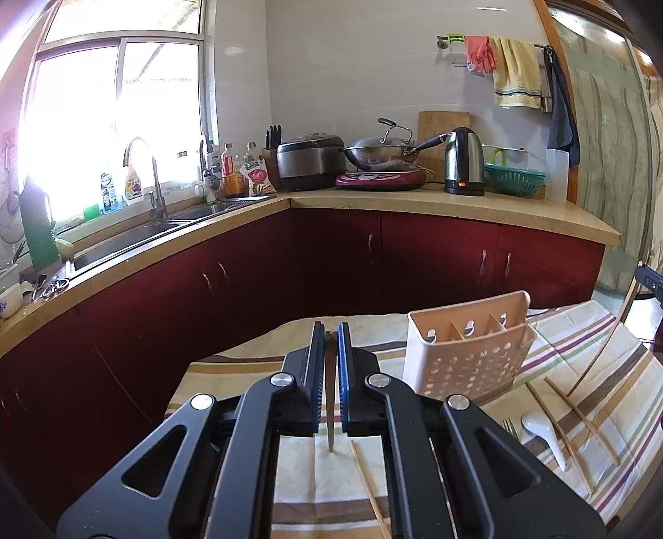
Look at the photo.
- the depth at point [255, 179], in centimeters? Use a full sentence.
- From the viewpoint of this photo, point [255, 179] is 108.4 cm away.
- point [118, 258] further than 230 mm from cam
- Yes
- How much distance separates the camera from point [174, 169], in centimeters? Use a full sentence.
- Seen from the camera, point [174, 169] lies at a depth of 108.3 cm.
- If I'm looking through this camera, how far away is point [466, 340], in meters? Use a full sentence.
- The camera is separated from point [466, 340] by 0.226 m.
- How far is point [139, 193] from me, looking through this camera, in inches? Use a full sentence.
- Looking through the camera, point [139, 193] is about 35.6 in away.
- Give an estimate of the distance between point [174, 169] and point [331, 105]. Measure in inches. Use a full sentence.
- Point [174, 169] and point [331, 105] are 37.1 in apart.
